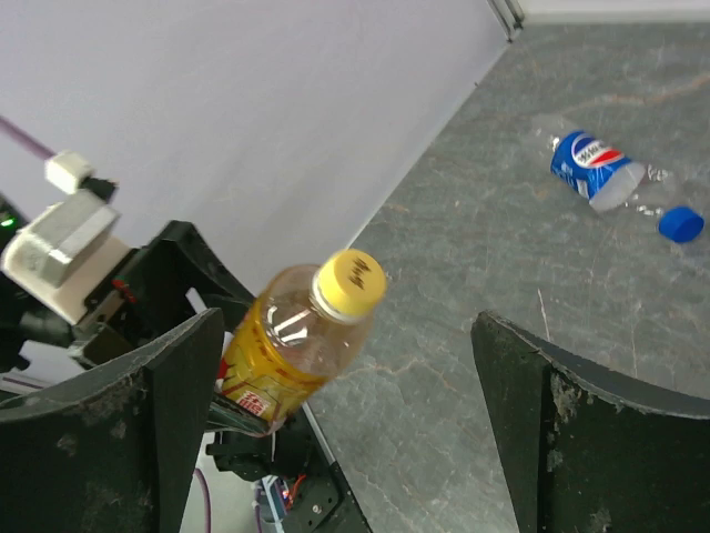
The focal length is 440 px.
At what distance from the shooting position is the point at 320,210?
0.81 meters

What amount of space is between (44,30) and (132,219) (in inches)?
10.30

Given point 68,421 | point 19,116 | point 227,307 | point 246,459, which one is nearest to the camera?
point 68,421

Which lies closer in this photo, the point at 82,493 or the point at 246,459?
the point at 82,493

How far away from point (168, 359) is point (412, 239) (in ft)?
1.93

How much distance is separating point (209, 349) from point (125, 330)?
0.574 feet

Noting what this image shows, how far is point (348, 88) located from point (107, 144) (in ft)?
1.25

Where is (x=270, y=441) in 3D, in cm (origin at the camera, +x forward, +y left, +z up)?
(53.3, 10.2, -21.3)

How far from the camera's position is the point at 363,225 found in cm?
79.5

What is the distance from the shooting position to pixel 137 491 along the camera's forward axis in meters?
0.09

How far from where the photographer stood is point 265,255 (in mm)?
802

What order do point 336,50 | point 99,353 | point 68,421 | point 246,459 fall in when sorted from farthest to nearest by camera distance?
point 336,50, point 246,459, point 99,353, point 68,421

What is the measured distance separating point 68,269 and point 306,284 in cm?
12.4

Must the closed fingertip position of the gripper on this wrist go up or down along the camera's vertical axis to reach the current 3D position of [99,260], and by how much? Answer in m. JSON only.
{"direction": "up", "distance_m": 0.022}

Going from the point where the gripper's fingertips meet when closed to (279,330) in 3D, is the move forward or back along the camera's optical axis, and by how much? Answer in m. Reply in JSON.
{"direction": "forward", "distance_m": 0.065}

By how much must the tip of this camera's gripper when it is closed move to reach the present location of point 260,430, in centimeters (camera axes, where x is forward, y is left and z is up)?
(12.9, 5.8, -8.7)

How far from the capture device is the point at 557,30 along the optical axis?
66.7 centimetres

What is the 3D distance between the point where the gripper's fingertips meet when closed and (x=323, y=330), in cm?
6.4

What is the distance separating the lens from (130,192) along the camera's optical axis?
655mm

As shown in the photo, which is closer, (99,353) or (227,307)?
(99,353)

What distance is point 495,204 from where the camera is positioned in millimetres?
592

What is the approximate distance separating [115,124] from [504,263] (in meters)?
0.56

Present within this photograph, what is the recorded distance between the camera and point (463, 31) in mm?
766

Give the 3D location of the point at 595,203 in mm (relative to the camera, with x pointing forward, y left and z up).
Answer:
(457, -256, 68)

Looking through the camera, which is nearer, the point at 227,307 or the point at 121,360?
the point at 121,360

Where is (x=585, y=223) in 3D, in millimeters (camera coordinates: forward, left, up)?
(489, -262, 50)

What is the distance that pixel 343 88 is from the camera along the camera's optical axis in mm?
721
